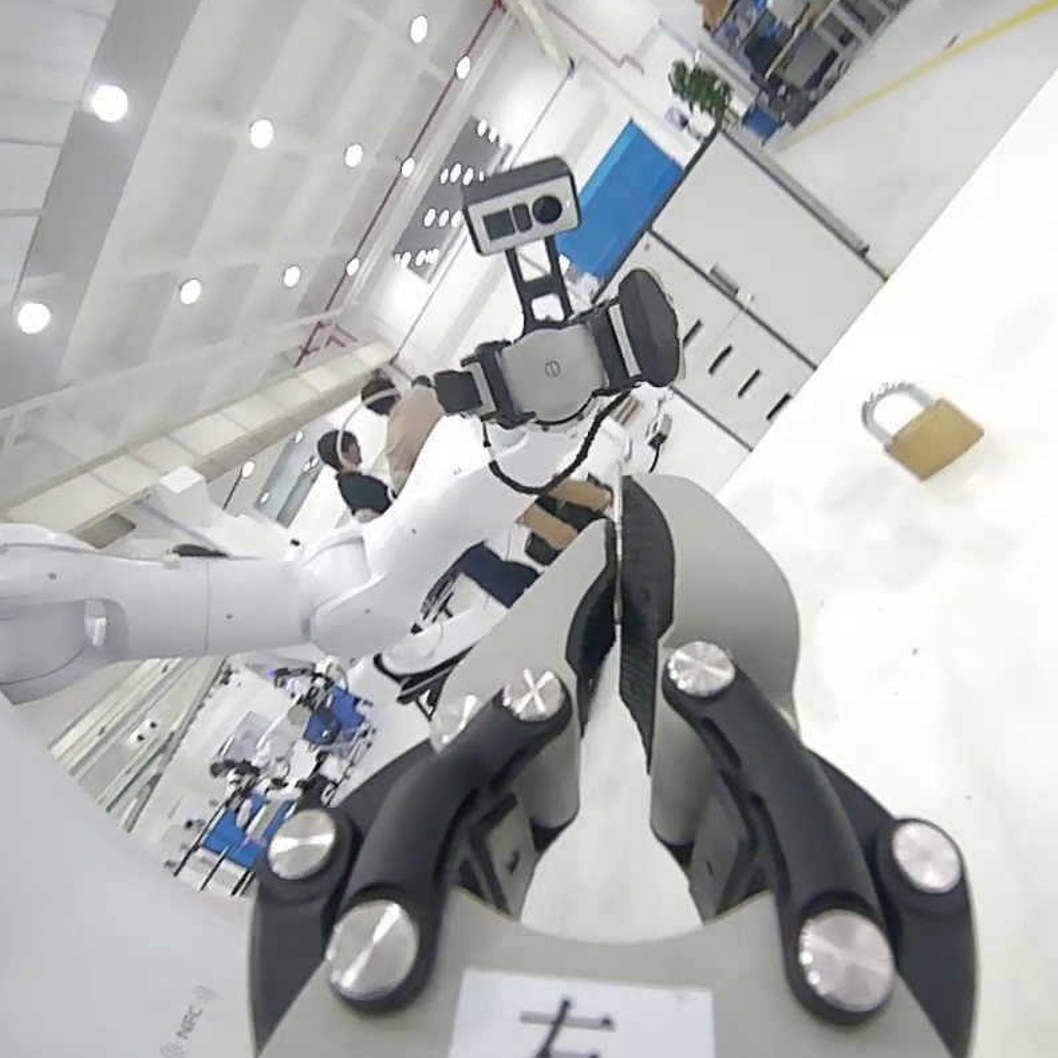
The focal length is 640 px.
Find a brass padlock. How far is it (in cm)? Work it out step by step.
Location: (936, 434)
Endpoints: (892, 457), (939, 399)
Span in pixels = sqrt((939 - 892)**2 + (457 - 399)**2) = 75 px
Actual span ~ 4.1 cm
Distance = focal length * actual span / span in pixels = 640 * 4.1 / 75 = 35.0 cm
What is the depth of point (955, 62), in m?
3.298
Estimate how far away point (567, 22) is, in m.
5.527
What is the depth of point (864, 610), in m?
0.368
